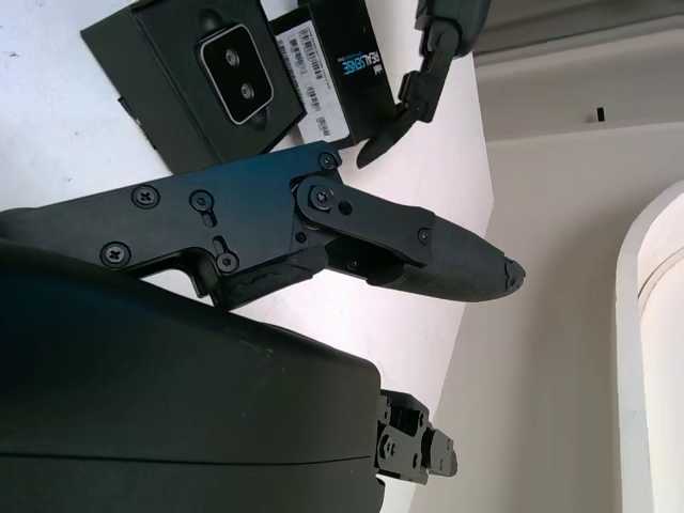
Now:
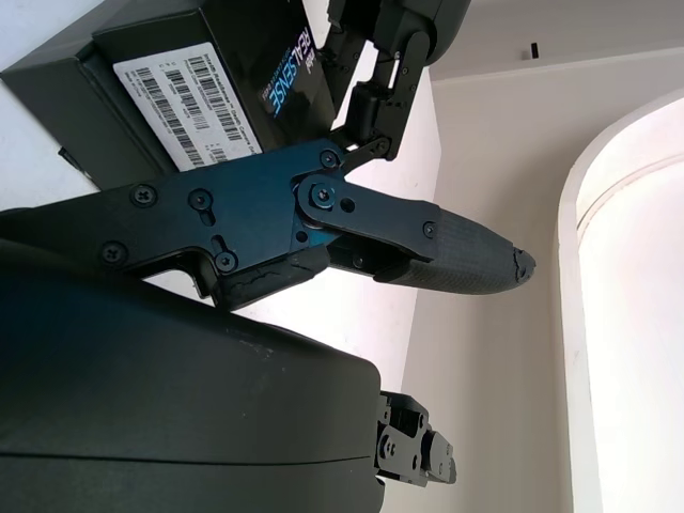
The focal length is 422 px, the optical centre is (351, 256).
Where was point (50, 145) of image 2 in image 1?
[111, 92]
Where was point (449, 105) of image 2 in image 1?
[509, 163]
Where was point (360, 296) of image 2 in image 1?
[390, 315]
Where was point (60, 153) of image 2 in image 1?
[119, 100]
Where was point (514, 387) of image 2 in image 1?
[564, 454]
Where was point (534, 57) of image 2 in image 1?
[600, 120]
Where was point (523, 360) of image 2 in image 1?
[575, 425]
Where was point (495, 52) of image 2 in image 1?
[559, 115]
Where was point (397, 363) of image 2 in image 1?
[429, 402]
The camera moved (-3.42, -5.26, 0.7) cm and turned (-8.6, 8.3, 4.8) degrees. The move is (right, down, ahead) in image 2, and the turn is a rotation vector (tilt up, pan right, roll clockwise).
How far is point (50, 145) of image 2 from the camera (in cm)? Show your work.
In image 1: (111, 92)
Lens distortion: small
Corrected for the turn = (111, 92) rotated by (8.6, -8.3, -4.8) degrees = (-20, 19)
Disparity in y = 19 − 145 = -126 px
Pixels from centre = 19 − 256 = -237 px
Depth = (focal length × move down − pixels from centre × move ahead) ÷ disparity = (422 × (-5.26) − (-237) × 0.7) ÷ (-126) = (-2219.72 − (-165.9)) ÷ (-126) = -2053.82 ÷ (-126) = 16.3 cm
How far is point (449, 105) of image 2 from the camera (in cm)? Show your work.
In image 1: (509, 163)
Lens distortion: small
Corrected for the turn = (509, 163) rotated by (8.6, -8.3, -4.8) degrees = (437, 89)
Disparity in y = 89 − 105 = -16 px
Pixels from centre = 89 − 256 = -167 px
Depth = (focal length × move down − pixels from centre × move ahead) ÷ disparity = (422 × (-5.26) − (-167) × 0.7) ÷ (-16) = (-2219.72 − (-116.9)) ÷ (-16) = -2102.82 ÷ (-16) = 131.4 cm
